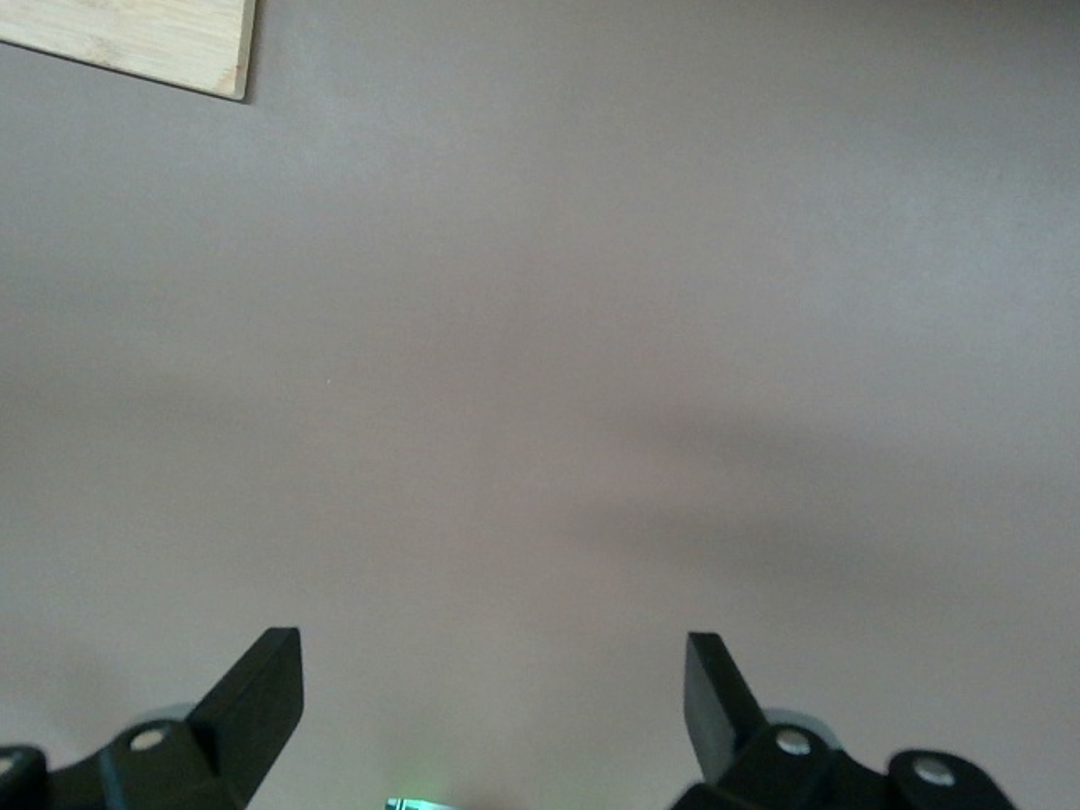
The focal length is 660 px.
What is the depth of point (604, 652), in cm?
61.3
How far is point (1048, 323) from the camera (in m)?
0.530
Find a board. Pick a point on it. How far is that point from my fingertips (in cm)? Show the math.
Where the fingertips would meet: at (501, 645), depth ≈ 16.4 cm
Board: at (189, 43), depth ≈ 48.2 cm
Forward = object depth − fingertip depth = 48.2 − 16.4 = 31.8 cm
Right of the fingertips ≈ -25.4 cm
Down from the fingertips ≈ -33.2 cm
Straight-line distance = √(forward² + right² + down²) = √(31.8² + (-25.4)² + (-33.2)²) = 52.5 cm
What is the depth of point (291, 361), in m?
0.550
